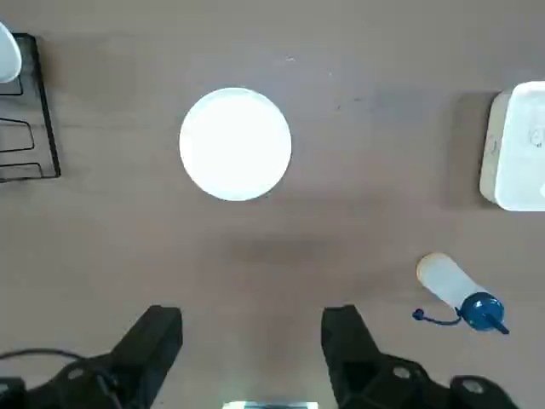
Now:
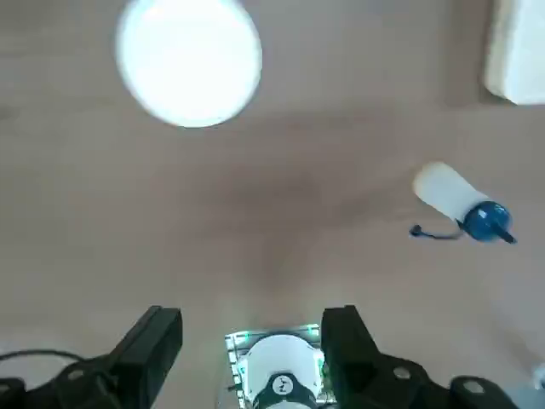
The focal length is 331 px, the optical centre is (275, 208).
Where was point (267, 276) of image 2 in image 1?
[273, 344]
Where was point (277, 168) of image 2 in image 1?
[295, 242]
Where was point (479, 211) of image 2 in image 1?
[477, 302]
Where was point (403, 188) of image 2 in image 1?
[407, 274]
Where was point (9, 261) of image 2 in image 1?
[36, 300]
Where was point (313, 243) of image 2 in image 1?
[321, 316]
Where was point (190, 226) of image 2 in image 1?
[209, 286]
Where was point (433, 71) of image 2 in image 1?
[436, 175]
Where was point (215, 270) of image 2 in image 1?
[224, 332]
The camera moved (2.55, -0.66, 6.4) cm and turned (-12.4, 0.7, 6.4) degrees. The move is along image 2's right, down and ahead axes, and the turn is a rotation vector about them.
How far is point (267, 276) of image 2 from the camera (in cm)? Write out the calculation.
In image 1: (273, 344)
Lens distortion: small
Without the rotation = (273, 344) rotated by (12.4, -0.7, -6.4) degrees = (280, 266)
Parallax in x = 280 - 267 = 13 px
Pixels from centre = 280 - 275 = 5 px
Depth = (focal length * move right - pixels from centre * move ahead) / parallax = (331 * 2.55 - 5 * 6.4) / 13 = (844.05 - 32) / 13 = 812.05 / 13 = 62.5 cm
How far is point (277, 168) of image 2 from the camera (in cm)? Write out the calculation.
In image 1: (295, 242)
Lens distortion: small
Without the rotation = (295, 242) rotated by (12.4, -0.7, -6.4) degrees = (291, 168)
Parallax in x = 291 - 277 = 14 px
Pixels from centre = 291 - 275 = 16 px
Depth = (focal length * move right - pixels from centre * move ahead) / parallax = (331 * 2.55 - 16 * 6.4) / 14 = (844.05 - 102.4) / 14 = 741.65 / 14 = 53.0 cm
